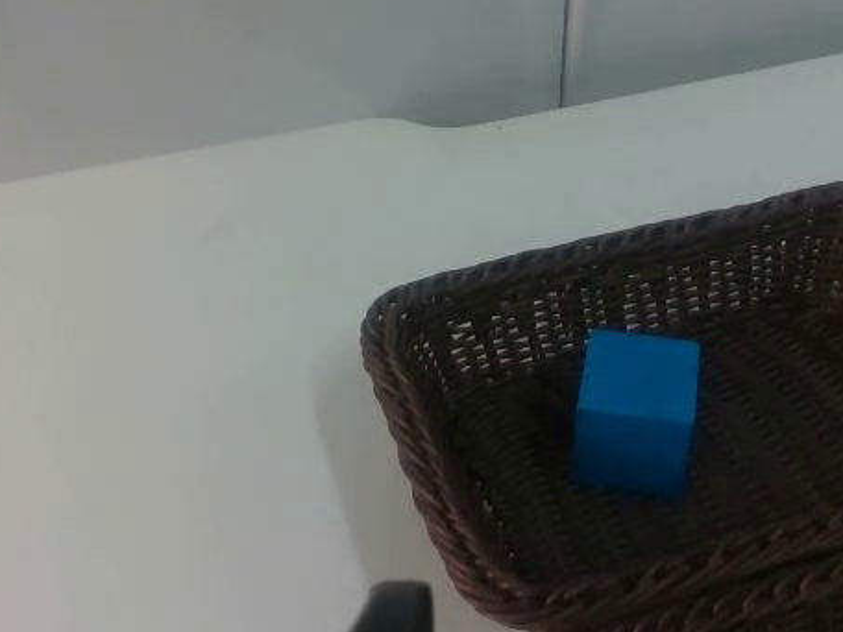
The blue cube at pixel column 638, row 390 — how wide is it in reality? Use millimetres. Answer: Roughly 48 millimetres.
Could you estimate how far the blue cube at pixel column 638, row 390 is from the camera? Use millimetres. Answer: Roughly 479 millimetres.
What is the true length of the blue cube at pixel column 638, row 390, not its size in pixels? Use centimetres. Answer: Roughly 6.9 centimetres.
